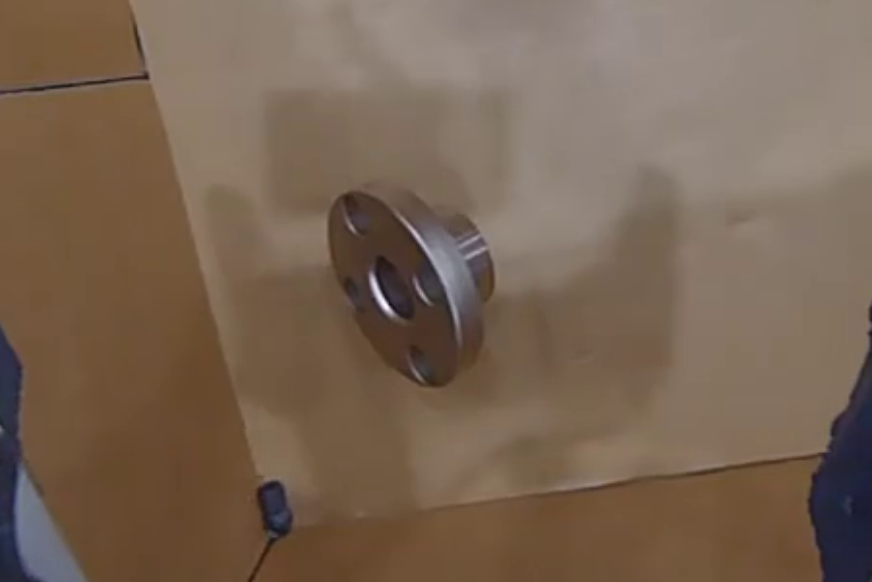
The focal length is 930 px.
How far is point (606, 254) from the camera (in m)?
0.26
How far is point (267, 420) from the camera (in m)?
0.28
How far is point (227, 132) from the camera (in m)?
0.27
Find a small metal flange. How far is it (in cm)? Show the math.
Pixel: (406, 281)
Edge pixels: (376, 190), (463, 371)
Apparent size = sqrt((463 - 376)**2 + (371 - 190)**2) = 201 px
Actual size ~ 5.0 cm
Distance = focal length * actual size / apparent size = 930 * 5.0 / 201 = 23.1 cm
